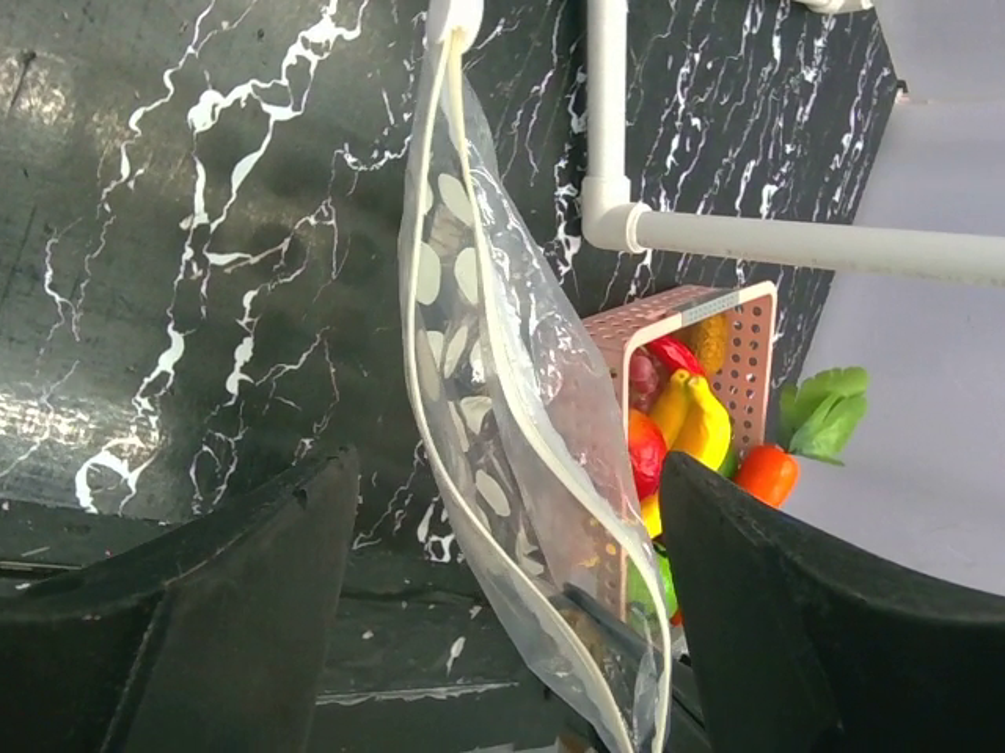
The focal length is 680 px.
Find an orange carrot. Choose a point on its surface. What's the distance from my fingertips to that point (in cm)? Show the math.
Where the fingertips would meet: at (504, 464), depth ≈ 14.9 cm
Orange carrot: at (770, 469), depth ≈ 57.0 cm
Ahead = object depth − fingertip depth = 57.0 − 14.9 = 42.1 cm
Right of the fingertips ≈ 21.7 cm
Down from the fingertips ≈ 5.5 cm
Total distance = √(ahead² + right² + down²) = √(42.1² + 21.7² + 5.5²) = 47.7 cm
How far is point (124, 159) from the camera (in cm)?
27.8
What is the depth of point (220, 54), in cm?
29.5
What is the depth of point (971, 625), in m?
0.048
